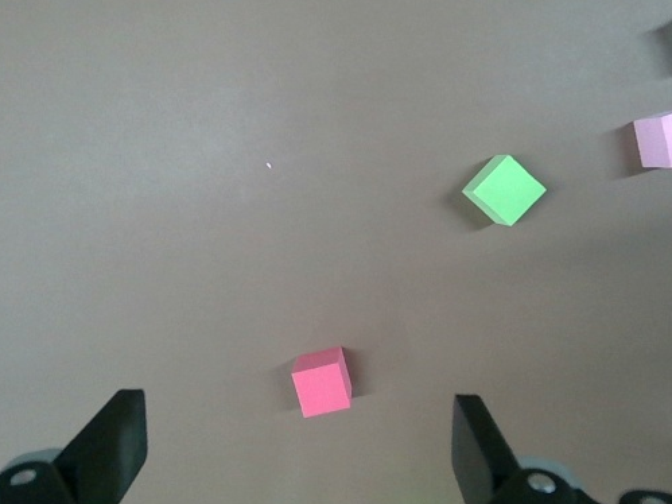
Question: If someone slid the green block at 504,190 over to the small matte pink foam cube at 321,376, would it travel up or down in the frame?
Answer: down

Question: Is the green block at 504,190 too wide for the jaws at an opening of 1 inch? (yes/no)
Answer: yes

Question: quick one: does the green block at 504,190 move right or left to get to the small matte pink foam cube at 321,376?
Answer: left

